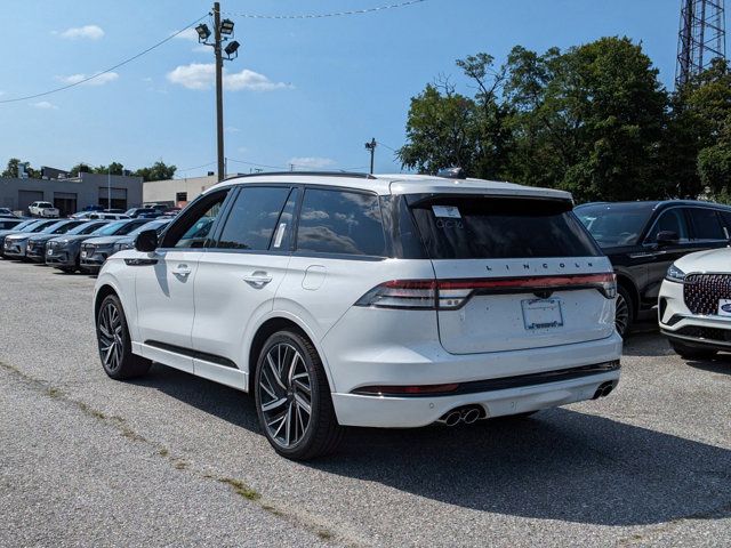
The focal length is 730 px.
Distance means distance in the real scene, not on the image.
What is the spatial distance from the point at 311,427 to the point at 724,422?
337 centimetres

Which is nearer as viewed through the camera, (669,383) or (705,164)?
(669,383)

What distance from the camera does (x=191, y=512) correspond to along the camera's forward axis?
3.73m

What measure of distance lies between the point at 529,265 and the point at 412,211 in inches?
30.3

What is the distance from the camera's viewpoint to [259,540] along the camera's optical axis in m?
3.42

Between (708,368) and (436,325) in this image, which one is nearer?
(436,325)

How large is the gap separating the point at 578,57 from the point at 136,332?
178 ft

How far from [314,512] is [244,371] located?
1.40m

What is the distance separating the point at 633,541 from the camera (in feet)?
11.4

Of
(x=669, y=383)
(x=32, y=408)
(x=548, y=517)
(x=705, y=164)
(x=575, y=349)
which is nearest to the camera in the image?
(x=548, y=517)

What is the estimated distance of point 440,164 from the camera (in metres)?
67.9

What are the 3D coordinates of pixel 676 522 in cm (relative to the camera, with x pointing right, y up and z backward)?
(159, -127, -374)

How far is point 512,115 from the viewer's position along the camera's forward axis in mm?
62969

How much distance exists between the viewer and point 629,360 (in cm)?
823

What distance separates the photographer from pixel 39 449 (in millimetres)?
4684

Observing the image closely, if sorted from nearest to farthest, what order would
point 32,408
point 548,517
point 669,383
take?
point 548,517 → point 32,408 → point 669,383

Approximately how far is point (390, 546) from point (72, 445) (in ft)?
8.03

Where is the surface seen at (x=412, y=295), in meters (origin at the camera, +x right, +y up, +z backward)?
(0.25, -0.11, -3.92)

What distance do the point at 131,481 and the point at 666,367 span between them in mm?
5858

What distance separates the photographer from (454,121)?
222 ft

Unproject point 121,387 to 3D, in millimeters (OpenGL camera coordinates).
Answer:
(-2164, -1008, -6500)

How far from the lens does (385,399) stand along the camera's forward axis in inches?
155

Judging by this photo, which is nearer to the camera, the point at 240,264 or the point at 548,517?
the point at 548,517
